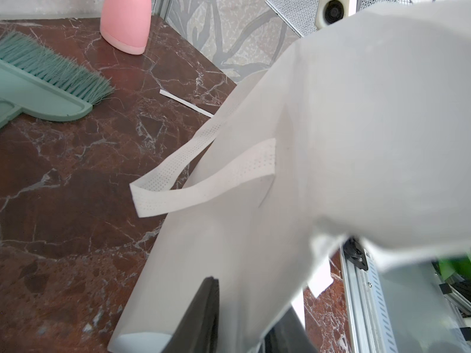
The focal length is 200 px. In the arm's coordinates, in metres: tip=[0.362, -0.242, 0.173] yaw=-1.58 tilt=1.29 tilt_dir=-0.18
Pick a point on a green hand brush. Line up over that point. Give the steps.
Green hand brush: at (37, 83)
Where the gripper would land: (155, 335)
Gap right in the picture ≈ -0.226 m
Gap up in the picture ≈ 0.231 m
Picture right, in the arm's axes = (cos(yaw), sin(yaw)) = (cos(-1.58), sin(-1.58)) = (-0.009, -1.000)
Picture up, in the arm's axes = (-sin(yaw), cos(yaw)) = (1.000, -0.009)
Move = gap right × picture right + gap up × picture up = -0.226 × (-0.009, -1.000) + 0.231 × (1.000, -0.009) = (0.233, 0.224) m
Target = tip + move = (0.362, -0.242) + (0.233, 0.224) = (0.595, -0.018) m
Length of the move = √(0.233² + 0.224²) = 0.323 m
Lined up already (within 0.02 m)? 0.323 ≥ 0.02, so no
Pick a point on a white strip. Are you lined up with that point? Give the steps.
White strip: at (167, 94)
Where the gripper would land: (155, 335)
Gap right in the picture ≈ -0.089 m (measured parallel to the ground, though from here the point appears right of the landing spot)
Gap up in the picture ≈ 0.373 m
Picture right, in the arm's axes = (cos(yaw), sin(yaw)) = (cos(-1.58), sin(-1.58)) = (-0.009, -1.000)
Picture up, in the arm's axes = (-sin(yaw), cos(yaw)) = (1.000, -0.009)
Move = gap right × picture right + gap up × picture up = -0.089 × (-0.009, -1.000) + 0.373 × (1.000, -0.009) = (0.374, 0.086) m
Target = tip + move = (0.362, -0.242) + (0.374, 0.086) = (0.736, -0.156) m
Length of the move = √(0.374² + 0.086²) = 0.384 m
Lined up (within 0.02 m)? 0.384 ≥ 0.02, so no
